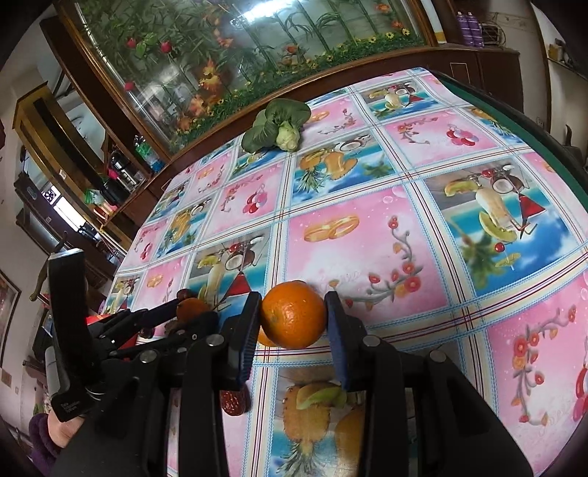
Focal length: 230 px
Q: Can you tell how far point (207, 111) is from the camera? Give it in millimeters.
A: 1063mm.
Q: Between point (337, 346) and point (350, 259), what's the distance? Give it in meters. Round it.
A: Somewhere around 0.10m.
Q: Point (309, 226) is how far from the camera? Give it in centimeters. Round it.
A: I'd say 21cm.
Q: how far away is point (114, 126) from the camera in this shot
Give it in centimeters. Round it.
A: It's 103cm away.
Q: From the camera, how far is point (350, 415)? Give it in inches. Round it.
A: Its depth is about 4in.
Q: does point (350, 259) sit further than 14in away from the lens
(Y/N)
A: N
